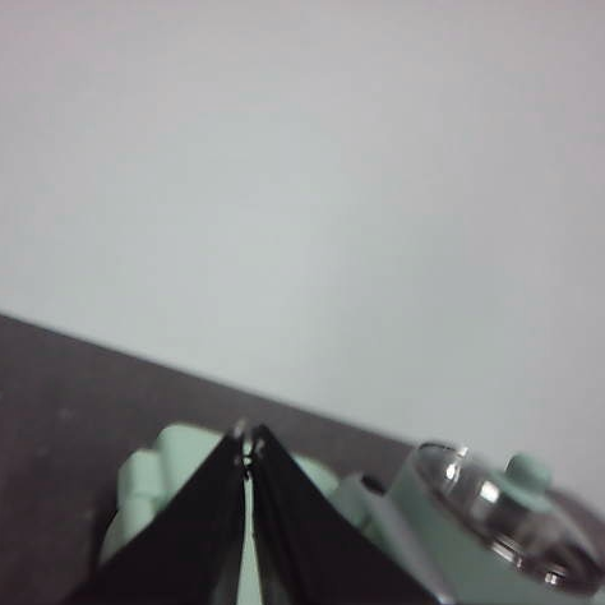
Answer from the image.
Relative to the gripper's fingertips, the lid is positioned 196 mm right, 232 mm down and 263 mm forward.
